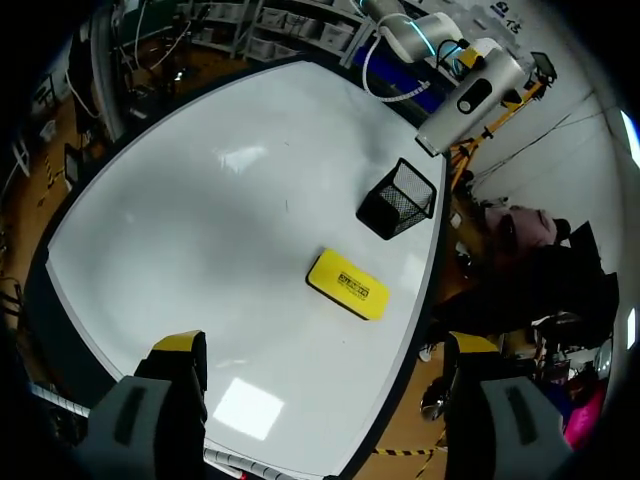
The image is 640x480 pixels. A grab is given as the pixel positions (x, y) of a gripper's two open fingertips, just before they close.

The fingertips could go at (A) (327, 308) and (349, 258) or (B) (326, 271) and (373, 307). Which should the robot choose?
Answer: A

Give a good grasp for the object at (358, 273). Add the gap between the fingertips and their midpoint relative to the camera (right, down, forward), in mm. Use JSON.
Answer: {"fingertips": [[329, 314], [362, 265]], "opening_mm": 87, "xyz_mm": [29, 59, 277]}

